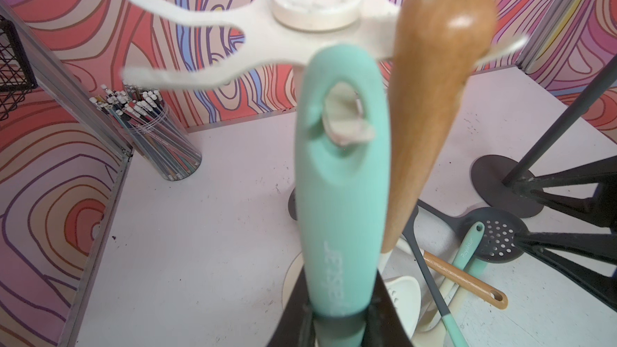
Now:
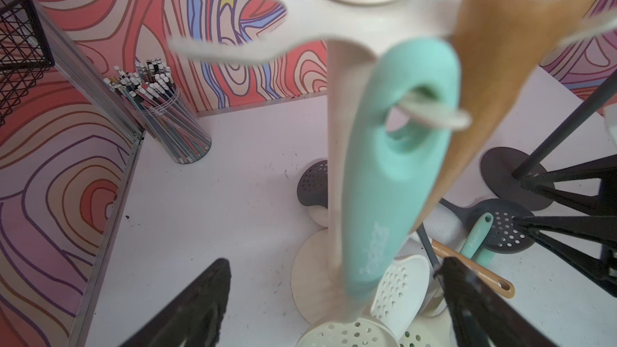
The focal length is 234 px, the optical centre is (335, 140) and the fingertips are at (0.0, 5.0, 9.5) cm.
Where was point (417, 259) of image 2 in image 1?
[406, 281]
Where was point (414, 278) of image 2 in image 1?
[405, 302]
